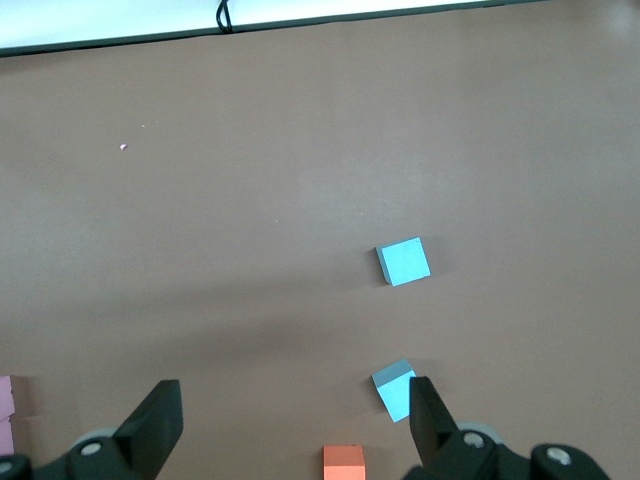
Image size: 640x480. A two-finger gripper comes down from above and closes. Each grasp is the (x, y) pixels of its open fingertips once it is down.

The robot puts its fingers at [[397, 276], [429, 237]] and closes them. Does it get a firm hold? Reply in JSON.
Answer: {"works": false, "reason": "finger_hits_object"}

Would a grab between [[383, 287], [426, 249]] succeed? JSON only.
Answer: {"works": true}

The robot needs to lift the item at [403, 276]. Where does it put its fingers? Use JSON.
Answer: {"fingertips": [[376, 267], [425, 252]]}

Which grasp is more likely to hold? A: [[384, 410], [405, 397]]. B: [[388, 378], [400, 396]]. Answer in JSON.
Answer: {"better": "A", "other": "too_narrow"}

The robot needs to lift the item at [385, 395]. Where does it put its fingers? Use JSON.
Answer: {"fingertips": [[376, 400], [408, 382]]}

